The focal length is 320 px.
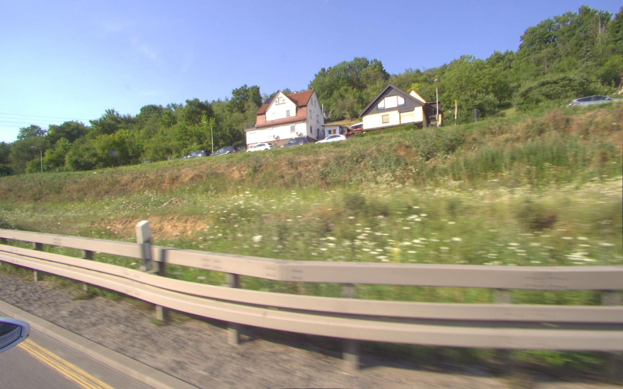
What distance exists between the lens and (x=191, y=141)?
69.3 metres

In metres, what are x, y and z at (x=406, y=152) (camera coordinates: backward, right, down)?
(-23.63, 6.98, -3.41)

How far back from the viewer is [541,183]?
1518 cm

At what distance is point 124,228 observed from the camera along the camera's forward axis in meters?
14.7

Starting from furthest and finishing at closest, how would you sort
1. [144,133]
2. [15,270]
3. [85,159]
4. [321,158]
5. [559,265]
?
[144,133], [85,159], [321,158], [15,270], [559,265]

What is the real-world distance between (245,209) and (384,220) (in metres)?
4.29

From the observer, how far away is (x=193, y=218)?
12.5 m

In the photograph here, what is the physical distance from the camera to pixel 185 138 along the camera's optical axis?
2779 inches

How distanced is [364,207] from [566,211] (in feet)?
14.1

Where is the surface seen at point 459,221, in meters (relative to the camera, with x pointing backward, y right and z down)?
(-7.18, 3.32, 0.45)

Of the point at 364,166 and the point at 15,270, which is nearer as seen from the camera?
the point at 15,270

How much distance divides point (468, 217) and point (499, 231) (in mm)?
726

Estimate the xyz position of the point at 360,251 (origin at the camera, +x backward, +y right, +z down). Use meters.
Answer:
(-6.70, 1.03, 1.02)

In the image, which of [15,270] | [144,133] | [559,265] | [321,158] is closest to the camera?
[559,265]

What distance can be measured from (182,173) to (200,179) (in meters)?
4.49

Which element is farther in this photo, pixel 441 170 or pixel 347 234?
pixel 441 170

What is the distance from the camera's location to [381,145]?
2736cm

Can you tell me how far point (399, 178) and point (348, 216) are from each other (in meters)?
12.3

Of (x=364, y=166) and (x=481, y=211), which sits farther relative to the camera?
(x=364, y=166)

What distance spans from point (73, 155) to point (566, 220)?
268 ft

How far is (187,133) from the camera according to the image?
2880 inches

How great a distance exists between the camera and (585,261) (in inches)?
207

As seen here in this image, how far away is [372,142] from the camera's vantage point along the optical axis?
29446 mm
